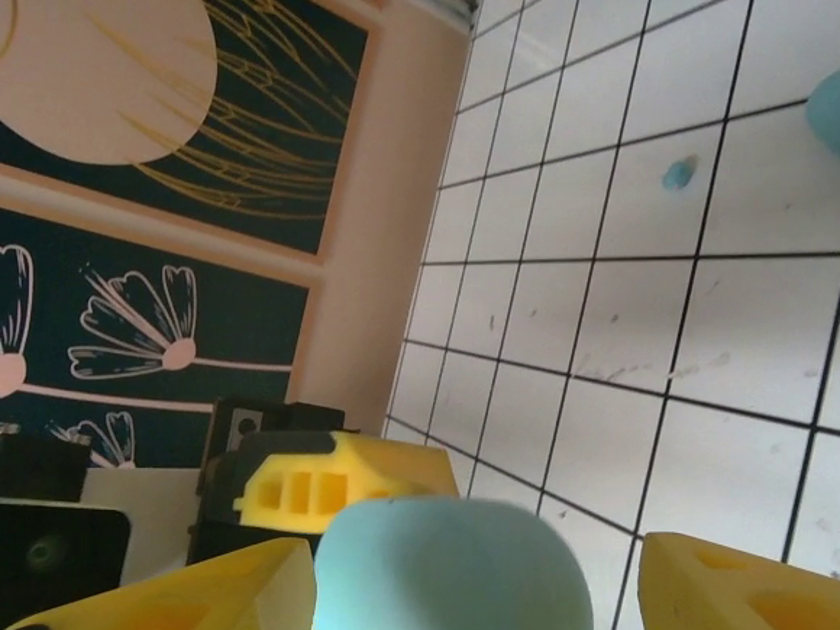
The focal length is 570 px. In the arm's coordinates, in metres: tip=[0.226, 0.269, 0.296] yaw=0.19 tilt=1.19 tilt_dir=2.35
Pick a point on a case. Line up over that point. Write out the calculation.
Case: at (452, 601)
Going straight down, the gripper lands at: (475, 564)
Offset right in the image ≈ -0.001 m
Offset up in the image ≈ -0.006 m
Image right, in the arm's axes = (cos(yaw), sin(yaw)) = (cos(0.19), sin(0.19)) = (0.982, 0.189)
Image up, in the arm's axes = (-sin(yaw), cos(yaw)) = (-0.189, 0.982)
Move = offset right * image right + offset up * image up = -0.001 * (0.982, 0.189) + (-0.006) * (-0.189, 0.982) = (0.000, -0.006) m
Goal = tip + move = (0.226, 0.269) + (0.000, -0.006) = (0.226, 0.263) m
Distance to move = sqrt(0.000^2 + (-0.006)^2) = 0.006 m
Lined up before the move (within 0.02 m)? 0.006 < 0.02, so yes
